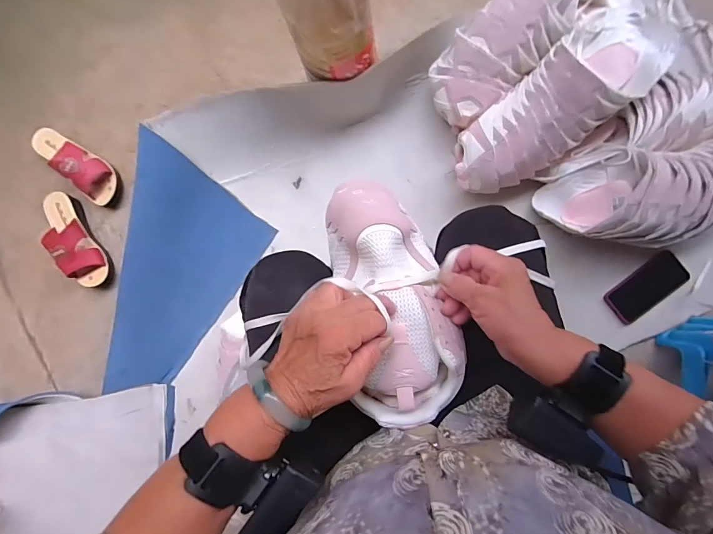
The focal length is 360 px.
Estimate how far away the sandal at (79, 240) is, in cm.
80.0
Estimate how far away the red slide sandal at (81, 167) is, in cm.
80.4
